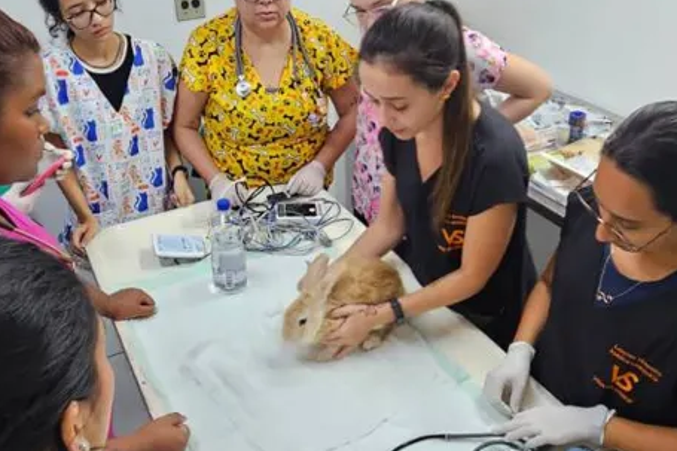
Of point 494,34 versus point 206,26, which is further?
point 494,34

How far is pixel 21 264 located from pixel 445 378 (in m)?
0.93

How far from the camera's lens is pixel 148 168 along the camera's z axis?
2191 millimetres

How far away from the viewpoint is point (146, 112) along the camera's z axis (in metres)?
2.14

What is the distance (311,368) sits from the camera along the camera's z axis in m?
1.37

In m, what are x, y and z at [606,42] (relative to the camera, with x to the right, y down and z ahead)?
(1.03, -0.70, 2.64)

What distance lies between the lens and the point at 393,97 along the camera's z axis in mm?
1418

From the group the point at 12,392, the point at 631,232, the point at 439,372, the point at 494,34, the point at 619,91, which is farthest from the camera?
the point at 494,34

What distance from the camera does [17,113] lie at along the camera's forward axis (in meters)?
1.09

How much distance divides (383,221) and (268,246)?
1.06ft

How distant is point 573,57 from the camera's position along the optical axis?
279 centimetres

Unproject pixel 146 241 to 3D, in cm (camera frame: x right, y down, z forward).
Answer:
(-54, 5, 182)

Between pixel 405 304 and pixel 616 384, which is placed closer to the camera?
pixel 616 384

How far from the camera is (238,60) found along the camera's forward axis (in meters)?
2.11

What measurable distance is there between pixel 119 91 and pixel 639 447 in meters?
1.74

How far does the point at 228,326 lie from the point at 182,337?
0.35 feet

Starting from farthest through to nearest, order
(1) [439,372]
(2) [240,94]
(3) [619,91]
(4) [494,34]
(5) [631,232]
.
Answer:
(4) [494,34], (3) [619,91], (2) [240,94], (1) [439,372], (5) [631,232]

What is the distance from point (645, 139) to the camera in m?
1.05

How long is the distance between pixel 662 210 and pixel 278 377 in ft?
2.53

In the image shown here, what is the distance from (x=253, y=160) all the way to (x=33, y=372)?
5.43ft

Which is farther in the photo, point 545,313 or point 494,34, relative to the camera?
point 494,34

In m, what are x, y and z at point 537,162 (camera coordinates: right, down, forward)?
(0.72, -0.22, 2.45)

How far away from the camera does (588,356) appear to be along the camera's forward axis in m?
1.27
